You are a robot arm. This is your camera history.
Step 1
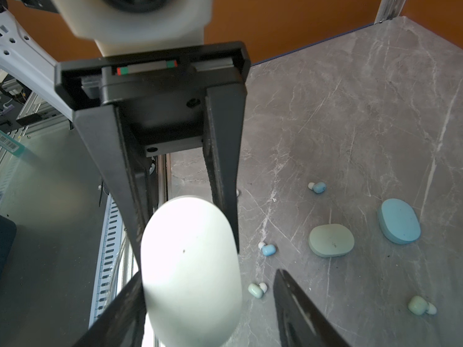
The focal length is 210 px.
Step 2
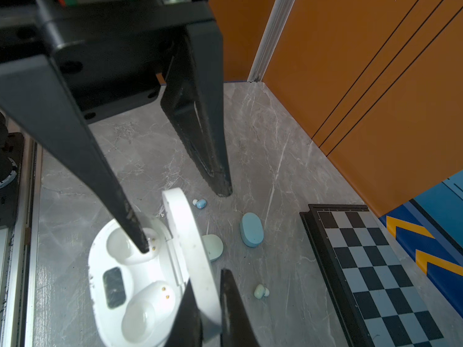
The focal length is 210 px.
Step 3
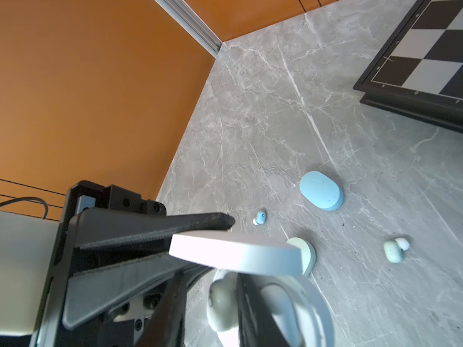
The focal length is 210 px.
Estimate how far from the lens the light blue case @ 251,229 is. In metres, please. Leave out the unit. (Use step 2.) 0.399
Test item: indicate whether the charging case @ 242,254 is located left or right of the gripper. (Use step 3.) right
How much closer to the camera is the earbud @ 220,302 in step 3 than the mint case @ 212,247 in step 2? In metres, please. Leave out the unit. 0.276
